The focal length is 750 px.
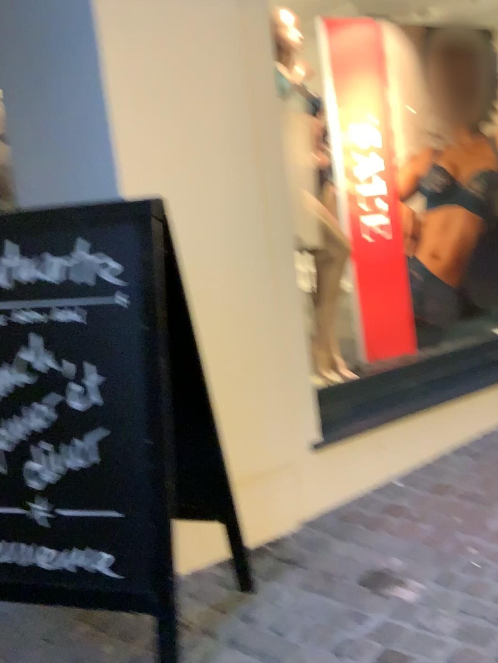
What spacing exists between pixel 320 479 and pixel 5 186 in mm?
1988

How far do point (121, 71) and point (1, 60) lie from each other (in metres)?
1.04

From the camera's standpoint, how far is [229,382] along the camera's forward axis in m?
2.55

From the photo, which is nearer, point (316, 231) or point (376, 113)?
point (316, 231)

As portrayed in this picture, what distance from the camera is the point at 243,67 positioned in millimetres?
2523

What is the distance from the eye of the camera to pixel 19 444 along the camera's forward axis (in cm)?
192

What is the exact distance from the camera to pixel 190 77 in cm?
240

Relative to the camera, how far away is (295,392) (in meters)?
2.75

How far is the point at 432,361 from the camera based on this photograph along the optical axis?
3.39m

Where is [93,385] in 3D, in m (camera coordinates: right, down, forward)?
(-0.38, 0.13, 1.84)

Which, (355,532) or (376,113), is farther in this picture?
(376,113)

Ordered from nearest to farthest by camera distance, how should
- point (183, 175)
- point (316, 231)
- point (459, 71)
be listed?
point (183, 175) < point (316, 231) < point (459, 71)

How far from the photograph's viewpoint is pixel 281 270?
2.65m

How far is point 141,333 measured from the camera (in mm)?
1787

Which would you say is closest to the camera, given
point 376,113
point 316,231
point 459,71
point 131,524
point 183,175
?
point 131,524

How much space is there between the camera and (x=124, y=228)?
180 centimetres

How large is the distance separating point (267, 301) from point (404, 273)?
5.51 feet

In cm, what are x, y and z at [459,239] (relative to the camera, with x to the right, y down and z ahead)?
(123, -54, 432)

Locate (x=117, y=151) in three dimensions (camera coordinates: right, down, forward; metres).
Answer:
(-0.40, -0.55, 2.27)

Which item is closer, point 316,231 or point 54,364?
point 54,364

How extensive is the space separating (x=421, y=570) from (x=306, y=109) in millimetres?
2179

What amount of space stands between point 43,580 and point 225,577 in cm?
69

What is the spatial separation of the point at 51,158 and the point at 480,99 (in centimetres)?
279
